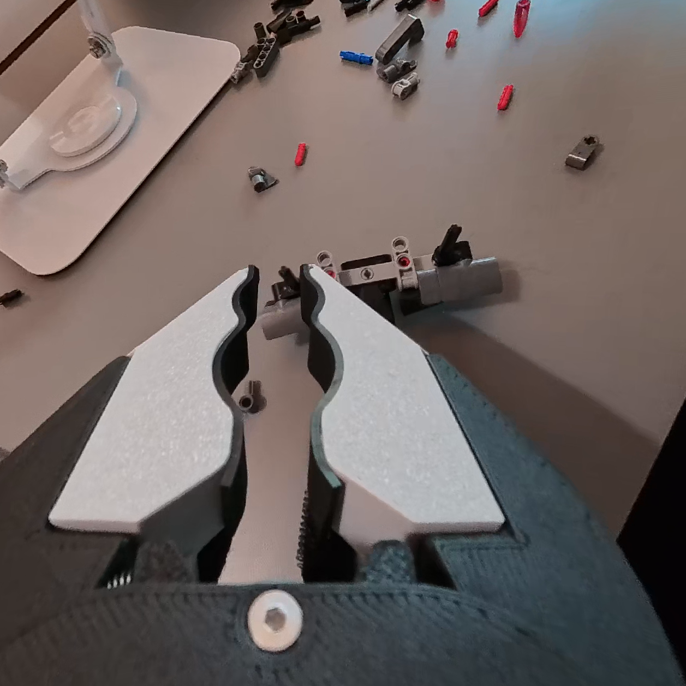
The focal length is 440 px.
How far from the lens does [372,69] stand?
0.279m

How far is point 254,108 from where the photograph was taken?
11.27 inches

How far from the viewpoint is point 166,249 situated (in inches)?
9.94

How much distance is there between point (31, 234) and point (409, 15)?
11.36 inches

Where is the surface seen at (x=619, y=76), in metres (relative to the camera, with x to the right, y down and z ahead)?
(0.138, -0.138, 0.242)

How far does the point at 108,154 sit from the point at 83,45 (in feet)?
0.576

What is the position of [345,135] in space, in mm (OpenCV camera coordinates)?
(-2, -126, 262)

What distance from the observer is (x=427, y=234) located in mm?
226

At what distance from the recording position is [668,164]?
0.219 m

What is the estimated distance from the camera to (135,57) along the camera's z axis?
1.092 feet

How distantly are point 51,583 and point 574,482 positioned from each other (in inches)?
6.79

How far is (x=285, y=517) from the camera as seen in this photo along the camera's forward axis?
0.186 m

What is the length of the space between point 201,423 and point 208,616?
0.033 meters

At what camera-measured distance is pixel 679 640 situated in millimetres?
158

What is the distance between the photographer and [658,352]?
0.190m

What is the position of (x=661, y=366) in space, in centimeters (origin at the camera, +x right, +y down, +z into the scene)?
(11.7, 0.8, 18.8)
